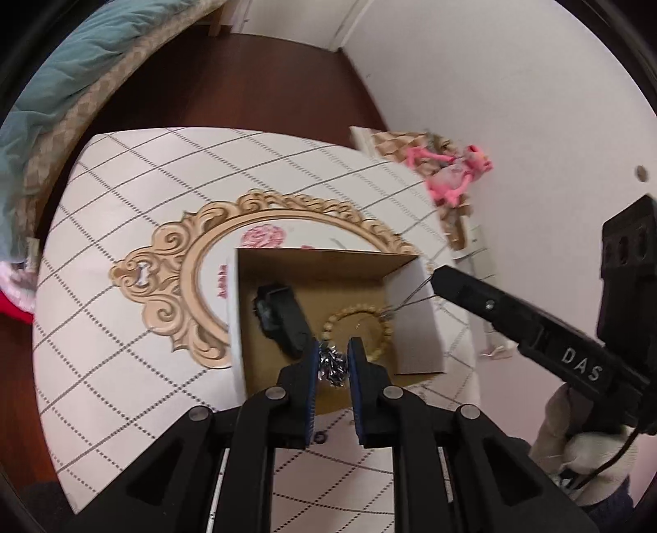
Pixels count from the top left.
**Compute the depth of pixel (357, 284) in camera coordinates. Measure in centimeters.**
27.8 centimeters

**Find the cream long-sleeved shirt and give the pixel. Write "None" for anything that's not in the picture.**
None

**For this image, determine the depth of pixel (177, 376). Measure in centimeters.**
17.6 centimeters

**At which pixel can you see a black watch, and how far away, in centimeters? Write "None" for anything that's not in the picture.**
(279, 320), 18.7 centimeters

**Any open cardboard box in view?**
Yes

